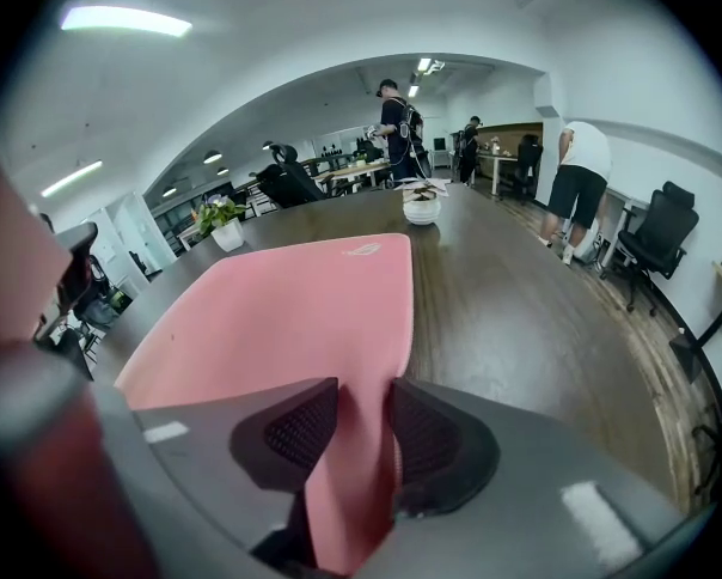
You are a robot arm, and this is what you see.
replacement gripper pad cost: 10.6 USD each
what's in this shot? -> A gripper holds the edge of a pink mat on a dark wooden table, with potted plants, office chairs and a few people in an office behind it.
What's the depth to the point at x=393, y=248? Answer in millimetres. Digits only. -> 236
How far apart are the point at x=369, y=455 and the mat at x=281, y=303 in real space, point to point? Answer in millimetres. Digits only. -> 171
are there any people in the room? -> Yes, a few people are standing in the background.
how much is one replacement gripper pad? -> One replacement gripper pad costs 10.6 USD.
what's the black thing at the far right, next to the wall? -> an office chair
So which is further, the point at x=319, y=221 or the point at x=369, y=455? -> point at x=319, y=221
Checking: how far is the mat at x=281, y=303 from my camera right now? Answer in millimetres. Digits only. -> 198
